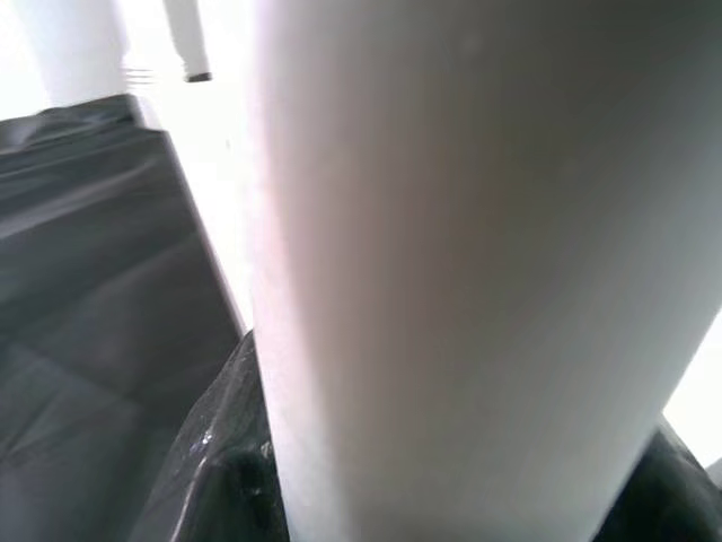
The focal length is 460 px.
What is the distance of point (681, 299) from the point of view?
5.1 centimetres

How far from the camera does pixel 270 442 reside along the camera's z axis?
0.198ft

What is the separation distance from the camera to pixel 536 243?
47 millimetres

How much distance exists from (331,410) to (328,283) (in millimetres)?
18

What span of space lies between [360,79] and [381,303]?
2.4 centimetres

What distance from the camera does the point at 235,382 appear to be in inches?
2.50

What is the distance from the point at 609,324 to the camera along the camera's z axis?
51 millimetres

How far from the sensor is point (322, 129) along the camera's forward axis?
0.155 feet

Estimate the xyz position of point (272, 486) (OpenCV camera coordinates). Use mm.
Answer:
(-12, 29, 61)

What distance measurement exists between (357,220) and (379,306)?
0.010m

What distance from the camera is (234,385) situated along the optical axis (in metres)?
0.063

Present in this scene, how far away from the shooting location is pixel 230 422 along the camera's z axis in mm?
60

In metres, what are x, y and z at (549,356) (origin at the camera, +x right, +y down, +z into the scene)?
(0.022, 0.010, 0.053)

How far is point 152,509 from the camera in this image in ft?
0.183

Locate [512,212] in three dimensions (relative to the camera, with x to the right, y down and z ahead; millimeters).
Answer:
(15, -5, 46)
